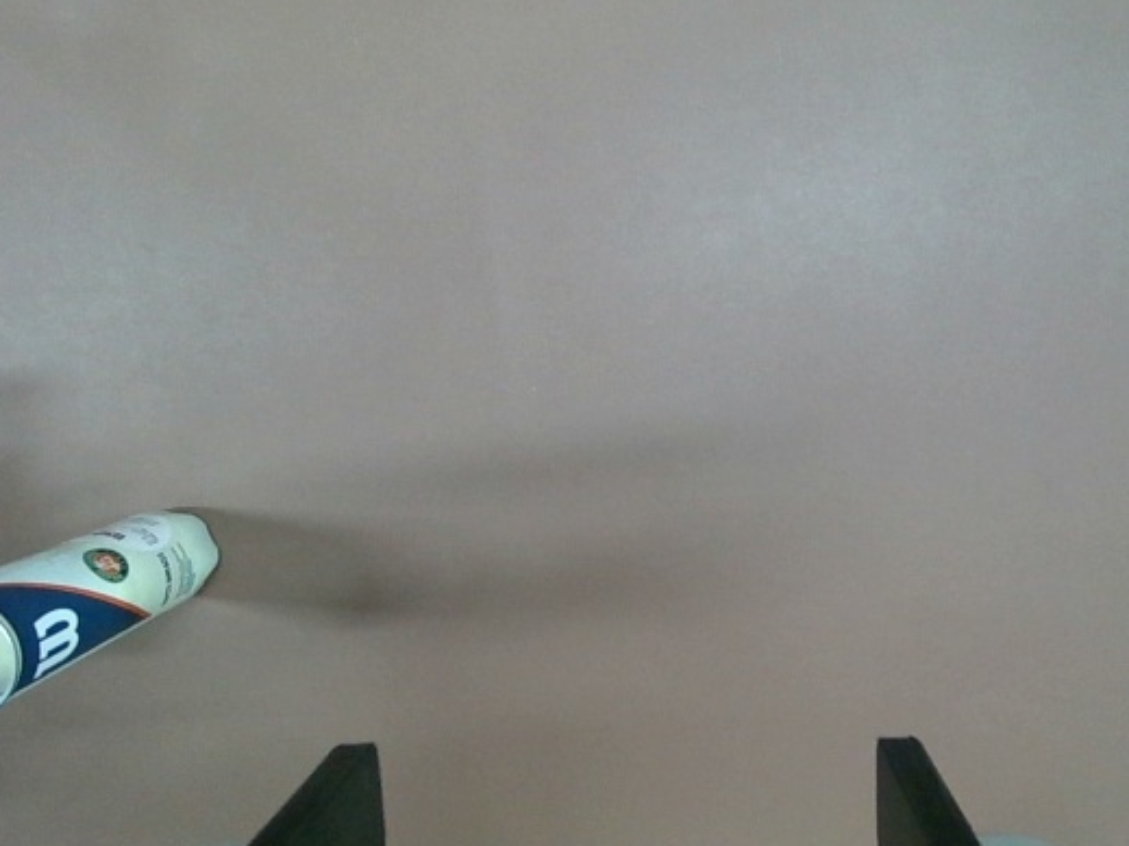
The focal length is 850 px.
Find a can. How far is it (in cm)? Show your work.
Pixel: (68, 599)
Endpoints: (56, 548), (108, 640)
Size in pixels = √((108 − 56)² + (640 − 548)²) = 106 px
True size ≈ 6.7 cm
Depth = focal length × true size / size in pixels = 850 × 6.7 / 106 = 53.7 cm
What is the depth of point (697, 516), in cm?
65.1
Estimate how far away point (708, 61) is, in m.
0.59
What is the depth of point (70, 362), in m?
0.64
